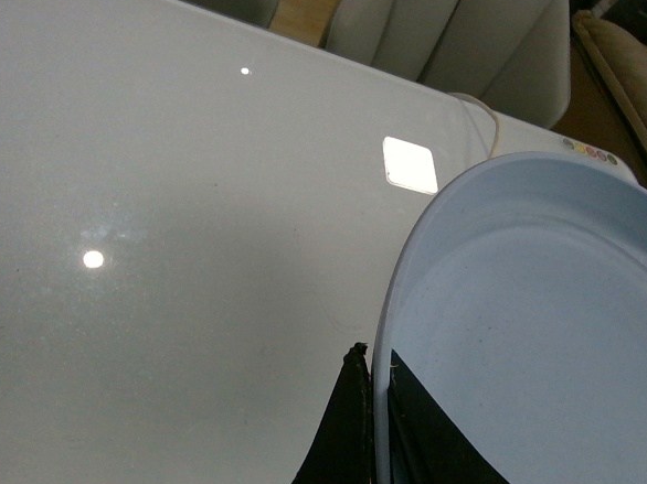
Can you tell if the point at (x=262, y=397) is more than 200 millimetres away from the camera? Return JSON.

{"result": true}

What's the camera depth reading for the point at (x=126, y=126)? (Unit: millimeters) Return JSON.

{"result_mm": 424}

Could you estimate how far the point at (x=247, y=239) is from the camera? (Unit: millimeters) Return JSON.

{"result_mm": 410}

